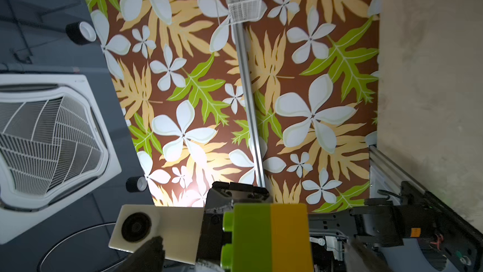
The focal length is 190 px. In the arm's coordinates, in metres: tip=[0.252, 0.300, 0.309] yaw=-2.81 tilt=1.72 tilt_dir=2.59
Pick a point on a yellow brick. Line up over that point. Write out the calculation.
Yellow brick: at (291, 241)
Going straight down, the gripper lands at: (252, 249)
Gap right in the image ~ 0.001 m
Gap up in the image ~ -0.003 m
Image right, in the arm's axes = (cos(yaw), sin(yaw)) = (cos(-2.81), sin(-2.81)) = (-0.946, -0.326)
Image up, in the arm's axes = (-sin(yaw), cos(yaw)) = (0.326, -0.946)
Move = gap right * image right + gap up * image up = 0.001 * (-0.946, -0.326) + (-0.003) * (0.326, -0.946) = (-0.002, 0.003) m
New position = tip + move = (0.252, 0.300) + (-0.002, 0.003) = (0.250, 0.303) m
Distance to move = sqrt((-0.002)**2 + 0.003**2) = 0.004 m
Lined up before the move (within 0.02 m)? 0.004 < 0.02, so yes
